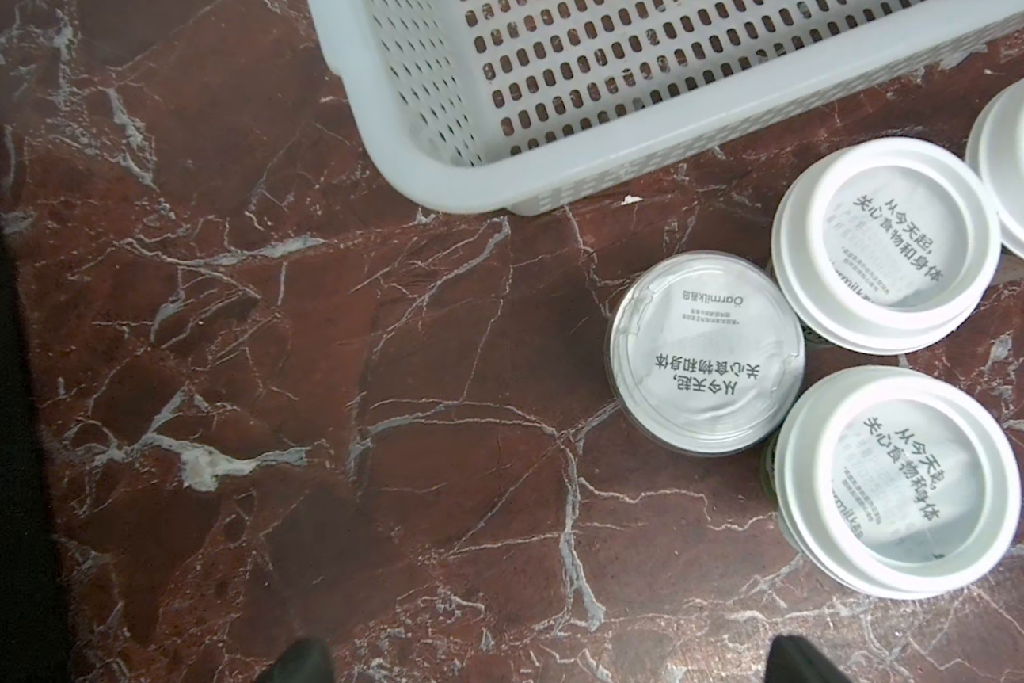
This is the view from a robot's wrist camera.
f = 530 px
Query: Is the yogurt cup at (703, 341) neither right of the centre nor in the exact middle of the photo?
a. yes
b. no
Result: b.
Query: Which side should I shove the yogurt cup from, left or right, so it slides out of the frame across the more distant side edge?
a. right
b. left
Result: a.
